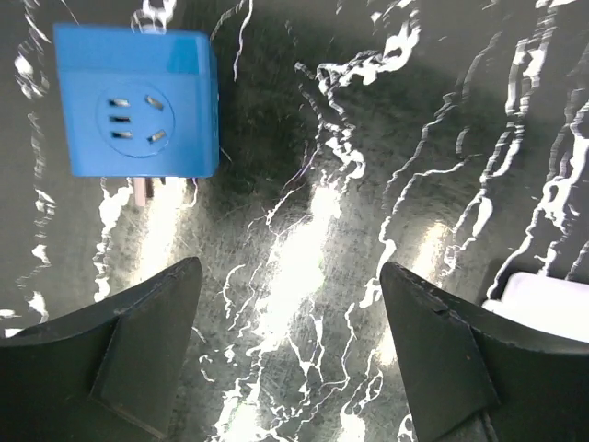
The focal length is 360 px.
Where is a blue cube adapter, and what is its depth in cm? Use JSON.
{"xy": [140, 96], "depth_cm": 14.7}
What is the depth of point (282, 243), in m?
0.23
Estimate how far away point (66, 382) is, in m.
0.06
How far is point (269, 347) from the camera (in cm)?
25.4
